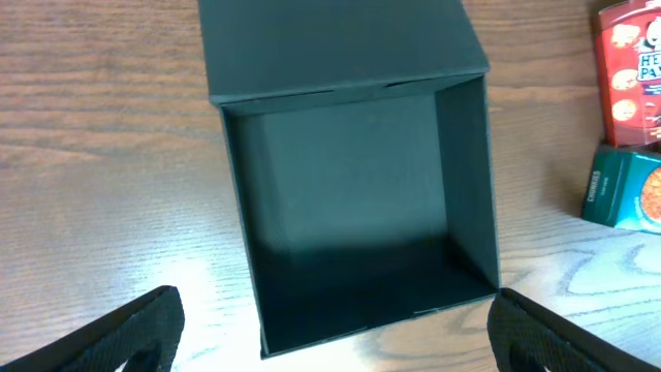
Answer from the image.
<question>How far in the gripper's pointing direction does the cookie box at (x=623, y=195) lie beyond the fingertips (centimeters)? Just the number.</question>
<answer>22.6</answer>
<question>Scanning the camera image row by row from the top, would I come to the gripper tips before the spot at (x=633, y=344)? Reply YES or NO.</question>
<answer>YES.</answer>
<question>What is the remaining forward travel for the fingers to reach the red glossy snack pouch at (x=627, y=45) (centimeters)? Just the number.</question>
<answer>27.8</answer>
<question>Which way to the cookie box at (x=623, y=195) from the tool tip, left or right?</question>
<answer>right</answer>
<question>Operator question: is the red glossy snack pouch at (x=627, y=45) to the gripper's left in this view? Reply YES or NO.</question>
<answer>NO.</answer>
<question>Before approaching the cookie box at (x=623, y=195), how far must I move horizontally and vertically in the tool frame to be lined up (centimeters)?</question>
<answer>29.2 to the right; 8.3 down</answer>
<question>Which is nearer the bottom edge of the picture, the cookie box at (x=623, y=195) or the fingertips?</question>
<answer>The fingertips.</answer>
